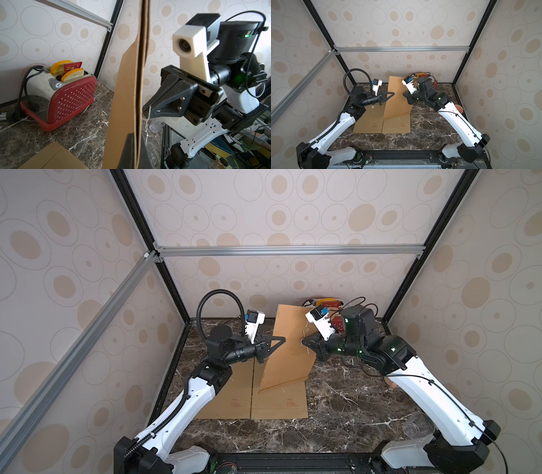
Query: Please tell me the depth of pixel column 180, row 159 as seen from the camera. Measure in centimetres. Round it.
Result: ~44 centimetres
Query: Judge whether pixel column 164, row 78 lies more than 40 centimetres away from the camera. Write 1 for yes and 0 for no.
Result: 0
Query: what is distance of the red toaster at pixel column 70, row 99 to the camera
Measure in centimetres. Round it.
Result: ~39 centimetres
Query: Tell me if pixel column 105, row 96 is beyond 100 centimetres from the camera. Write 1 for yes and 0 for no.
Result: 0
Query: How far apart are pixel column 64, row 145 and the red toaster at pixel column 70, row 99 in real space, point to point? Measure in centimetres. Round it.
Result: ~17 centimetres
